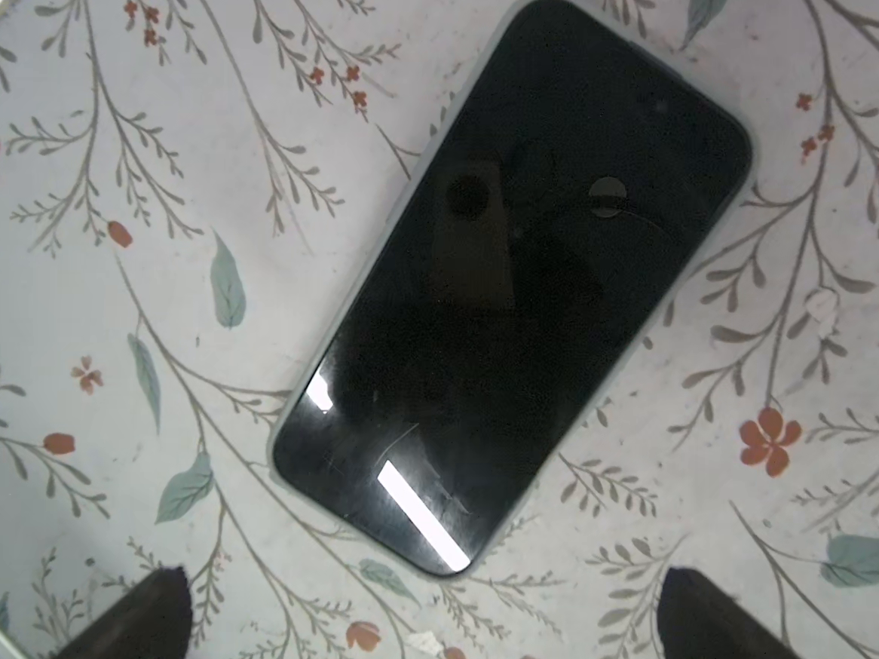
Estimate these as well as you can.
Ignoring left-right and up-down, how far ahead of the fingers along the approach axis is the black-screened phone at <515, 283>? About 2.4 in, forward only.
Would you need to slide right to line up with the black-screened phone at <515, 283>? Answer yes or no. Yes
